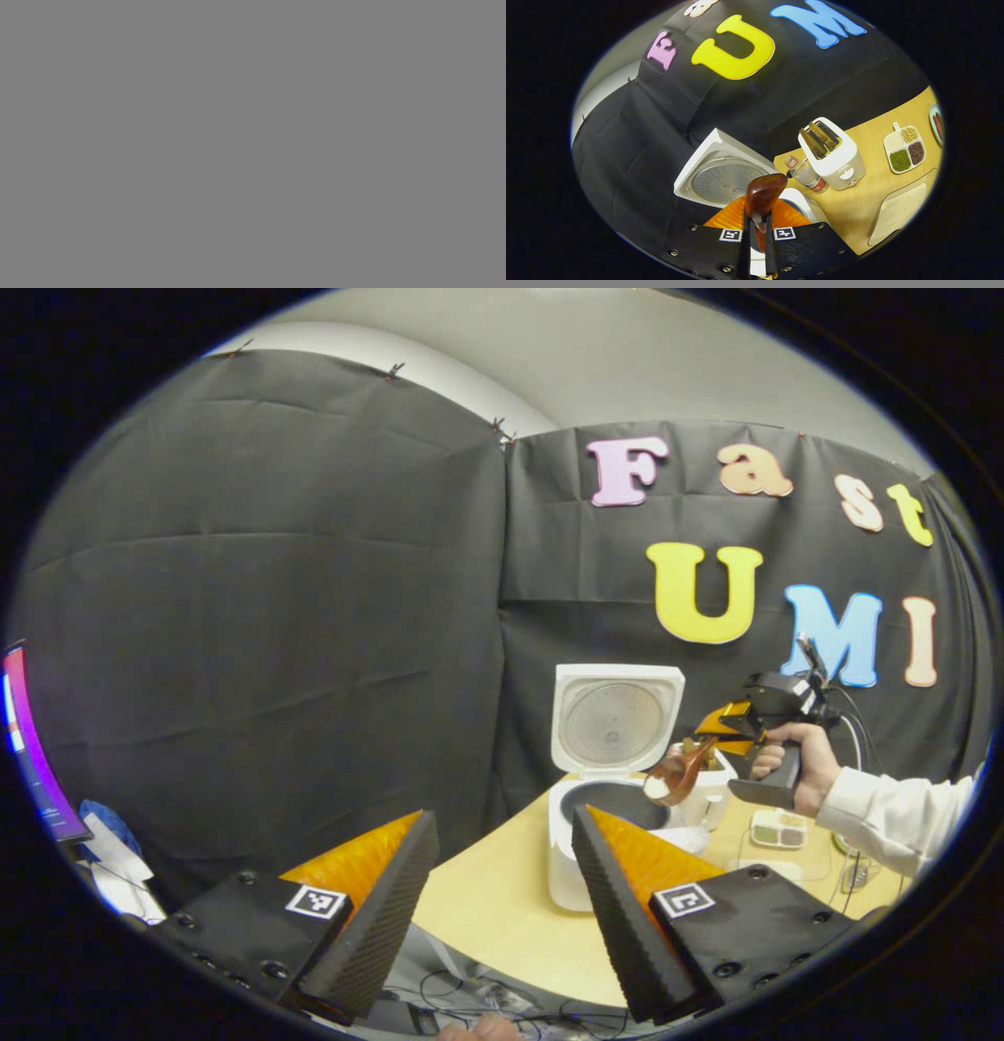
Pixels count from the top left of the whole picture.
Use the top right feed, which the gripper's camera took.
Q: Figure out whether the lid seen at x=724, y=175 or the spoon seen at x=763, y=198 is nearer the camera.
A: spoon
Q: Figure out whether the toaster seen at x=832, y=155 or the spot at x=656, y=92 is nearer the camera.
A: toaster seen at x=832, y=155
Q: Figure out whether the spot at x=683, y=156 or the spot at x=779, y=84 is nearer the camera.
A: spot at x=779, y=84
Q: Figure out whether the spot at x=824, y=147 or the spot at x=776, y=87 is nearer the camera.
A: spot at x=824, y=147
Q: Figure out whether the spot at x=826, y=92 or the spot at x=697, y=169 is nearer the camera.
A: spot at x=697, y=169
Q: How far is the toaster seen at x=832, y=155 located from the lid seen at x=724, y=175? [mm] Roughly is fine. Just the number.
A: 248
